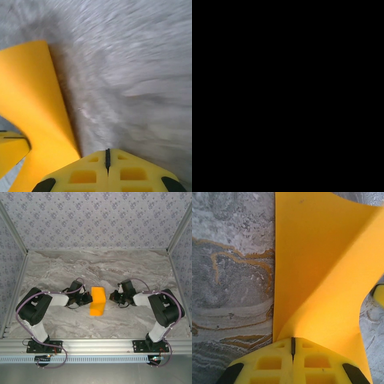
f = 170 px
> Give me the direct distance from the paper at pixel column 30, row 98 to the spot at column 47, row 86. Reply in plain English.
The distance from the paper at pixel column 30, row 98 to the spot at column 47, row 86 is 1.2 cm.
> camera to the paper at pixel column 30, row 98 distance pls
Reply in plain English.
The camera sees the paper at pixel column 30, row 98 at a depth of 10.5 cm.
> I'm wondering how far the spot at column 181, row 150 is from the spot at column 183, row 74. Reply in plain English.
The distance separating the spot at column 183, row 74 and the spot at column 181, row 150 is roughly 3.1 cm.
